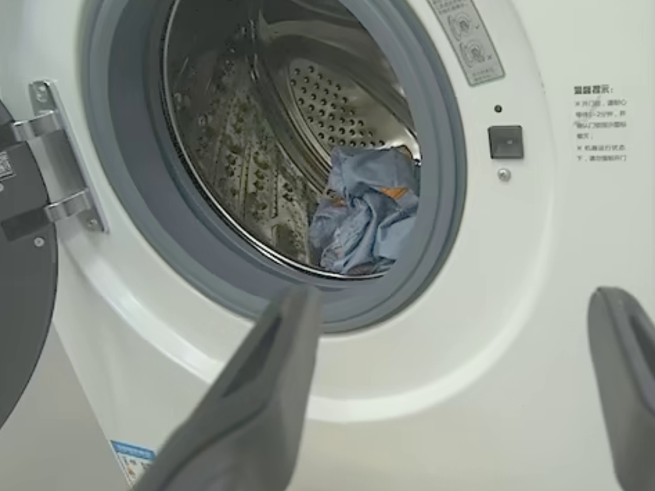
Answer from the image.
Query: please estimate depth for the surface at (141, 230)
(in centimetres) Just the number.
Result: 63.1
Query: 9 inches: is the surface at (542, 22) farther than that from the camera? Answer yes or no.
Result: Yes.
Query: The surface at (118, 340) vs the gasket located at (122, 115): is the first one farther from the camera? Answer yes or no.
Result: Yes.
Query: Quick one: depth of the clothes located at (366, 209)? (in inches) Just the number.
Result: 24.7
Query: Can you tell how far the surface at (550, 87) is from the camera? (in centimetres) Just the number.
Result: 37.6
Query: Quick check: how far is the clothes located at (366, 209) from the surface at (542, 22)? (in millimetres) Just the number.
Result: 290
